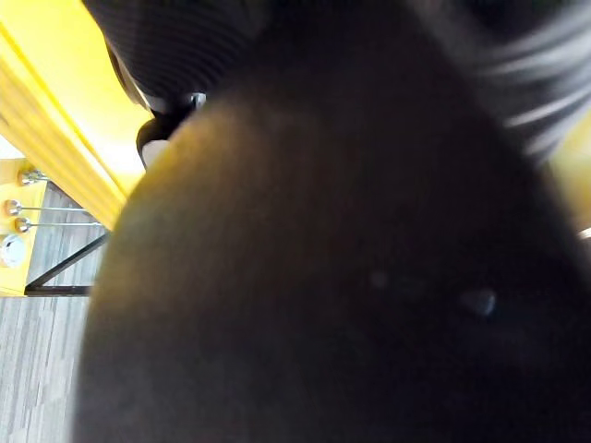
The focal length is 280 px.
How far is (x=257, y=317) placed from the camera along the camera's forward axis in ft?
0.203

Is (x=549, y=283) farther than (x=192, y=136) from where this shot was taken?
No

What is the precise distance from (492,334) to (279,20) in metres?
0.082

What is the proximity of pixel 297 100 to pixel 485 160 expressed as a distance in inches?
1.60

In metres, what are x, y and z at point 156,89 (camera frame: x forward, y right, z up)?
(0.082, -0.043, 0.041)

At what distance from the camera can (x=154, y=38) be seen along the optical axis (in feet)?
0.217

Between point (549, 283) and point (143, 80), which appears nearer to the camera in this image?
point (549, 283)

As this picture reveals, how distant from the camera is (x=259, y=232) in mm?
66

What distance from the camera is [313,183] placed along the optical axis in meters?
0.063

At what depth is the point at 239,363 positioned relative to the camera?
0.200ft

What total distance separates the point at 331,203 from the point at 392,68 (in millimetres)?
29

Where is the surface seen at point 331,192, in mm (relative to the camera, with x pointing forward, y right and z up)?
(62, 6, 9)

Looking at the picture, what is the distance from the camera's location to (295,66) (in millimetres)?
65

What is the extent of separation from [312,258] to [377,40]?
49 mm

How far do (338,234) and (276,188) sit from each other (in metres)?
0.018

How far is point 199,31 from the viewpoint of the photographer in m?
0.064

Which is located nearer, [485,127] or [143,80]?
[485,127]

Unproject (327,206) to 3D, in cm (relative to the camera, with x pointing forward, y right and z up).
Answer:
(6.1, 0.5, 0.6)

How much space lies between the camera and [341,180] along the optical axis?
0.201 ft

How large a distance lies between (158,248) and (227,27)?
57 mm

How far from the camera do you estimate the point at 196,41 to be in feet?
0.220
